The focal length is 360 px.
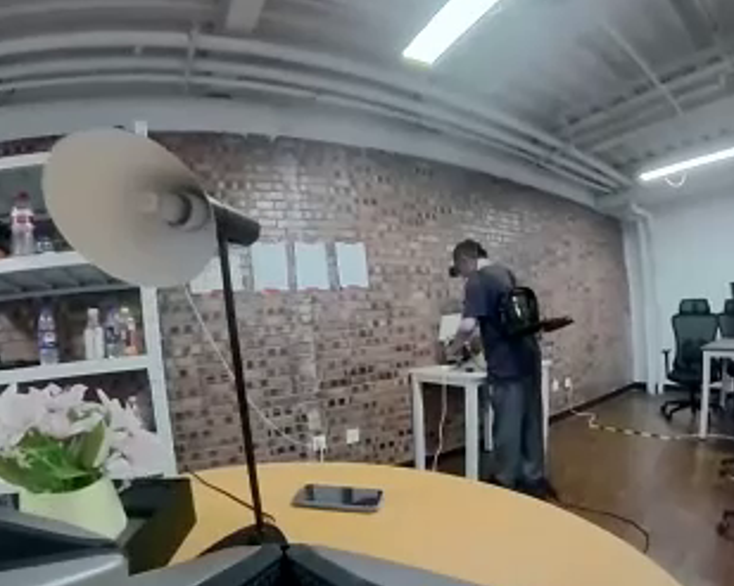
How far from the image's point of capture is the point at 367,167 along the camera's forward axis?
250.1 cm

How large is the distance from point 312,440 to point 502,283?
1.411 meters

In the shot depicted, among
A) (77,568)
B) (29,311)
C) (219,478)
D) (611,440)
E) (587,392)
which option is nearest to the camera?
(77,568)

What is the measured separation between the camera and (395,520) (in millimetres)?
461

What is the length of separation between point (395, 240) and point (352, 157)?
631 millimetres

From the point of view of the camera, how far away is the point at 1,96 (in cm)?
133.8

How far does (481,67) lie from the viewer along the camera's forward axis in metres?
2.368

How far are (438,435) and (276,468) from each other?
198.9cm

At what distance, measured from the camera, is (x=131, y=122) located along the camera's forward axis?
1.747 metres

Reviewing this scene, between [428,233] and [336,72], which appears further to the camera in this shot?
[428,233]

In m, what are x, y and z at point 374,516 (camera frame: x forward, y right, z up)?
(0.478, 0.023, -0.334)

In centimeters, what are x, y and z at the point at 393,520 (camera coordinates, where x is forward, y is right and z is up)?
(46.4, 5.1, -33.1)

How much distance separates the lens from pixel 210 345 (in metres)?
1.792

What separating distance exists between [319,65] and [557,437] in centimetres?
318.7

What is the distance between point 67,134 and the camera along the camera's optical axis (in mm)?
1545

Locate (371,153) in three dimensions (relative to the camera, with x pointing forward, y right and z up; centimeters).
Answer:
(254.9, 5.1, 98.5)

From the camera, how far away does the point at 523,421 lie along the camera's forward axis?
1878 millimetres

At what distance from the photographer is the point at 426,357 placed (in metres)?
2.499

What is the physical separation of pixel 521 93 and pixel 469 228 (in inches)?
49.31

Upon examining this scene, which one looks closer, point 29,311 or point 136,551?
point 136,551

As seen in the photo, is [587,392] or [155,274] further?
[587,392]

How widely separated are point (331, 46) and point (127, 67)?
1.290m

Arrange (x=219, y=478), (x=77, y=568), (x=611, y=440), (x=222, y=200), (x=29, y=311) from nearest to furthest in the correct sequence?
(x=77, y=568) → (x=219, y=478) → (x=29, y=311) → (x=222, y=200) → (x=611, y=440)
